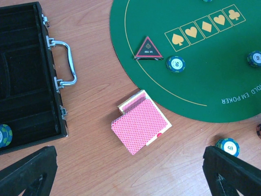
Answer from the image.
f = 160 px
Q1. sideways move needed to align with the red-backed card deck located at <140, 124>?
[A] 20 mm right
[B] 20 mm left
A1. A

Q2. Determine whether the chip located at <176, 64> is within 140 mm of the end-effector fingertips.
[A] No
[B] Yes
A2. A

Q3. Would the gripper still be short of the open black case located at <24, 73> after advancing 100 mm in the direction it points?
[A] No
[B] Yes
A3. B

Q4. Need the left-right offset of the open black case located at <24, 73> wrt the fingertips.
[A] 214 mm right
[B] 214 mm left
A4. B

